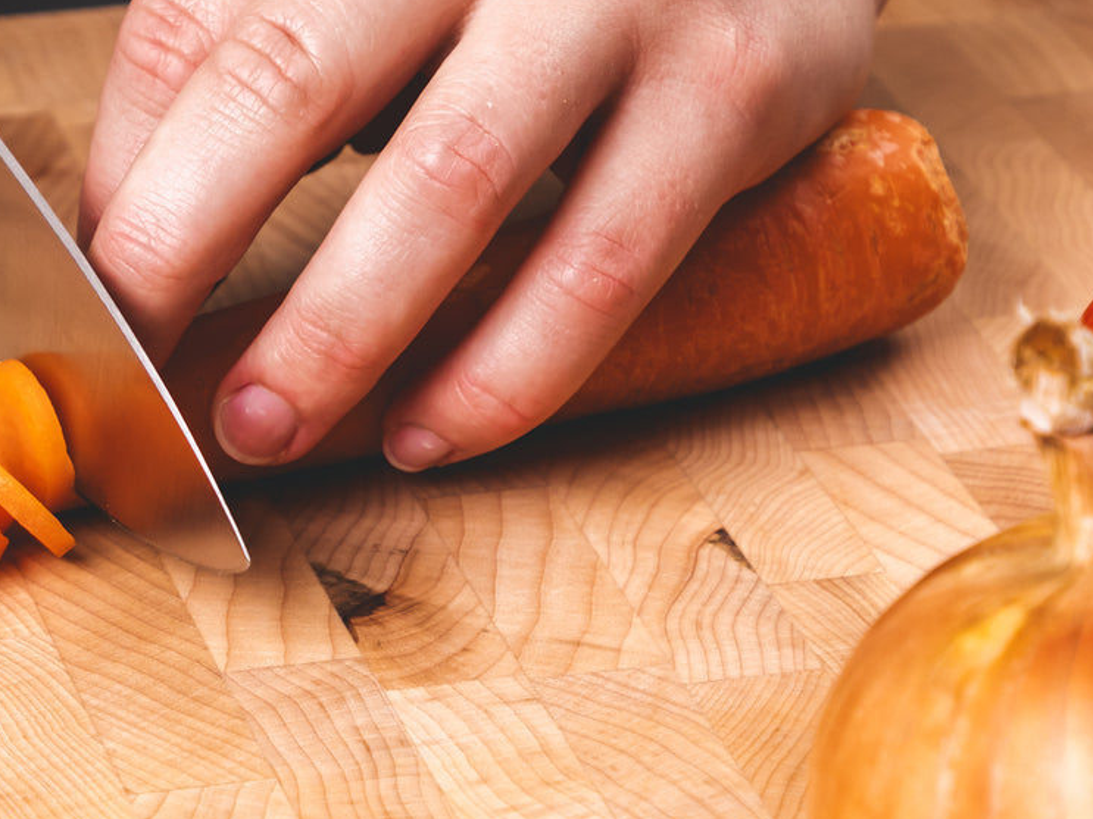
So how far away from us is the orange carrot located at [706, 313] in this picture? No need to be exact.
531 mm
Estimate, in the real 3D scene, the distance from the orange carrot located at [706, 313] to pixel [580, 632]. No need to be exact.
63 mm
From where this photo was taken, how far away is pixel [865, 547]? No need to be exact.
515 mm
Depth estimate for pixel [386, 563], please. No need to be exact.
508 mm
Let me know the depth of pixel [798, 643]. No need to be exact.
494 mm
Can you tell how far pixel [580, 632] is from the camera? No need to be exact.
494 mm
